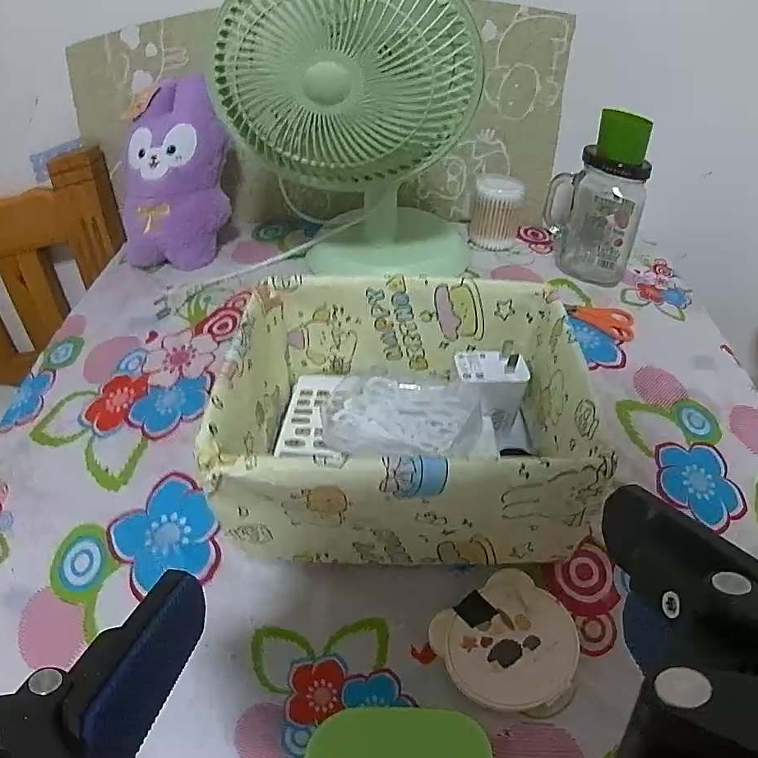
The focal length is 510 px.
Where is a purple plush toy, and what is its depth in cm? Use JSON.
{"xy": [173, 213], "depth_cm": 47.1}
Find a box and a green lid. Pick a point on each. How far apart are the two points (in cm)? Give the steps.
Box: pixel (361, 510), depth ≈ 23.6 cm
Green lid: pixel (621, 139), depth ≈ 40.0 cm
Gap across the image ≈ 39.2 cm
Depth gap = 40.0 − 23.6 = 16.4 cm
Distance = √(gap across the image² + depth gap²) = √(39.2² + 16.4²) = 42.5 cm
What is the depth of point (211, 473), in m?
0.21
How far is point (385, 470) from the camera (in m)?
0.22
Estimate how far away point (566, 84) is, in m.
0.47
